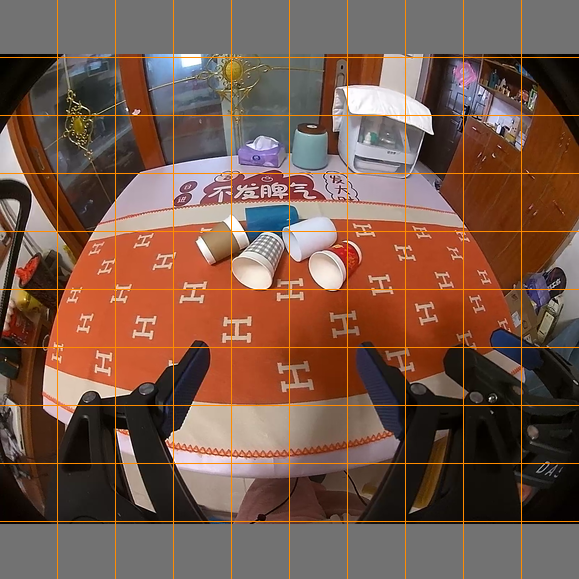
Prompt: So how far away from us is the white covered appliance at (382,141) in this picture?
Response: ~55.0 cm

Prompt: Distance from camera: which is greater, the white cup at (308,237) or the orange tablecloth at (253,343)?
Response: The white cup

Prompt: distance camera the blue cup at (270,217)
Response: ~41.8 cm

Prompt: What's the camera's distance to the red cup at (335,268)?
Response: ~36.2 cm

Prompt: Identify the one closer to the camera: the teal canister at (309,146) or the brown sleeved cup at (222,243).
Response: The brown sleeved cup

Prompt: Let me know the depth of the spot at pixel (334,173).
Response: ~64.4 cm

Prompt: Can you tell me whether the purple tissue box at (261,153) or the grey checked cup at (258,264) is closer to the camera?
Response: The grey checked cup

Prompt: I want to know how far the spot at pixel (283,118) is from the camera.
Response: ~65.7 cm

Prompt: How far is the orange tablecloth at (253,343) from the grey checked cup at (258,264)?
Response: ~12.9 cm

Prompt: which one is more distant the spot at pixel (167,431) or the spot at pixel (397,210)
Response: The spot at pixel (397,210)

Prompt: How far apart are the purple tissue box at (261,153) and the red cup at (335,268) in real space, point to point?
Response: ~48.5 cm

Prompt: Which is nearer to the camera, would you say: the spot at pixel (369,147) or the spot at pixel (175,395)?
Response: The spot at pixel (175,395)

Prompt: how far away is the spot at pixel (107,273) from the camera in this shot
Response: ~40.6 cm

